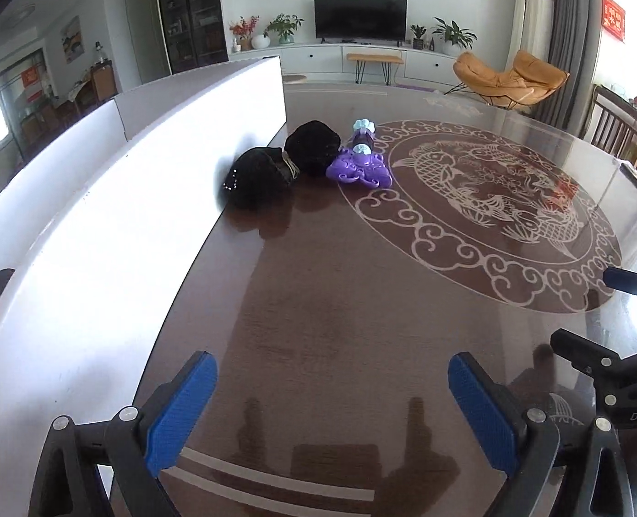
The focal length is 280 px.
What distance is the white box wall at <108, 213> from the camera at in centimeters?
=> Approximately 11.2 centimeters.
For this image, is the purple toy at <360, 165> less than 10 centimeters away from the camera?
=> no
Could you tell me how far apart the black fabric bow at <287, 165> and the purple toy at <360, 165> really are in centimeters?
=> ~6.5 centimeters
How far is the black fabric bow at <287, 165> from me, looking through this camera in centimeters?
=> Somewhere near 23.5 centimeters.
Can you see whether the surface at <185, 421> or the surface at <386, 318> is farther from the camera?
=> My answer is the surface at <386, 318>.
Is the surface at <175, 229> in excess of 20 centimeters from the lens?
=> no
closer one? the surface at <383, 215> / the surface at <340, 57>
=> The surface at <383, 215> sits closer.
What's the camera depth reading for the surface at <382, 40> in centimeters?
=> Its depth is about 215.6 centimeters.
